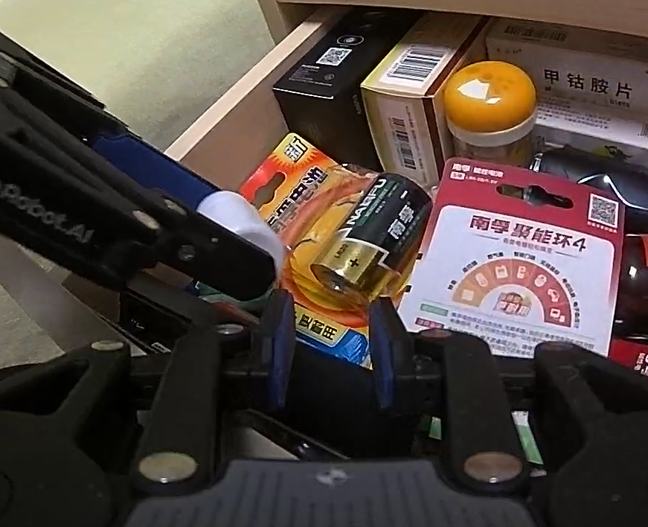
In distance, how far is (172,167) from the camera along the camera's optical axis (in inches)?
8.18

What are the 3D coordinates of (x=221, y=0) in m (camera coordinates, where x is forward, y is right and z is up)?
(0.478, -0.098, 0.243)

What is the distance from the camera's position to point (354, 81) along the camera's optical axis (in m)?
0.28

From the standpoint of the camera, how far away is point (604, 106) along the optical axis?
263mm

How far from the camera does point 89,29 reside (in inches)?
19.25

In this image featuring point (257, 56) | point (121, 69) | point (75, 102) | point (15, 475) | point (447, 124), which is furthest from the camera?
point (257, 56)

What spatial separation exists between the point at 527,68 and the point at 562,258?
0.427 feet

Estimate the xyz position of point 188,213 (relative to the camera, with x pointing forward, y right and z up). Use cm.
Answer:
(14.9, -3.7, 1.3)

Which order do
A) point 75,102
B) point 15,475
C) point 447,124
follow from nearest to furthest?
point 15,475 < point 75,102 < point 447,124

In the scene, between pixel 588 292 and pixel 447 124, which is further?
pixel 447 124

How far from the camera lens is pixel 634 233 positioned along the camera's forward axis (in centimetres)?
20.7

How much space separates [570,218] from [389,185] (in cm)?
8.2

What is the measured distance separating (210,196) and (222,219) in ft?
0.07

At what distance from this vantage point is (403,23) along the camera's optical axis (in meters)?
0.30

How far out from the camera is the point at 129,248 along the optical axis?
0.408 ft

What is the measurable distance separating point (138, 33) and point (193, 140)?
26.3 cm

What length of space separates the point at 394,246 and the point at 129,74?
0.32 m

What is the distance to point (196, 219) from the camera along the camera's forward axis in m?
0.15

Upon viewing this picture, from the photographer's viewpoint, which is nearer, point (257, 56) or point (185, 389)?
point (185, 389)

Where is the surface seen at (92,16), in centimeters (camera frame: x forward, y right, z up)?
(51.0, -24.5, 25.0)

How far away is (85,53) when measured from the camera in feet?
1.51

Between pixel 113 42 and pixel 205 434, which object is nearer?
pixel 205 434

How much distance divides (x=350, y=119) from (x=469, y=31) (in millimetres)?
83
